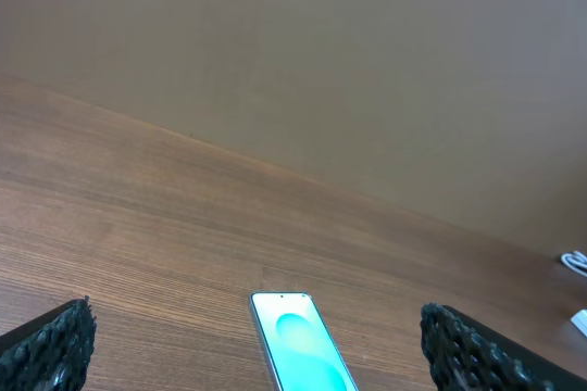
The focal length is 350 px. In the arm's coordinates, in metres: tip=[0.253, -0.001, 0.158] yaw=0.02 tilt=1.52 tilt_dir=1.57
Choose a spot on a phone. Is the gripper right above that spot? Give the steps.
Phone: pixel (306, 362)
Going straight down, the gripper lands: below the picture
Error right in the picture ~ 0.099 m
Error up in the picture ~ 0.122 m
Picture right, in the arm's axes = (cos(yaw), sin(yaw)) = (cos(0.02), sin(0.02)) = (1.000, 0.020)
Picture up, in the arm's axes = (-sin(yaw), cos(yaw)) = (-0.020, 1.000)
Move = error right * picture right + error up * picture up = 0.099 * (1.000, 0.020) + 0.122 * (-0.020, 1.000) = (0.097, 0.124) m
Goal = tip + move = (0.253, -0.001) + (0.097, 0.124) = (0.350, 0.123) m
Length of the move = sqrt(0.097**2 + 0.124**2) = 0.157 m
Lined up (within 0.02 m)? 0.157 >= 0.02, so no
